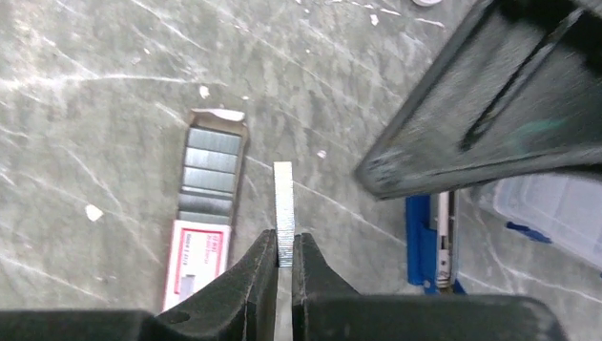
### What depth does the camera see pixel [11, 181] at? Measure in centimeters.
25.2cm.

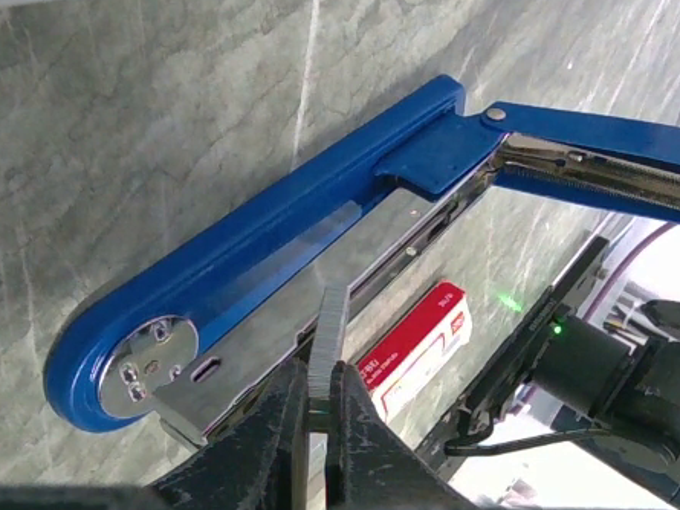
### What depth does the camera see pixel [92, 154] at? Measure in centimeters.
12.8cm.

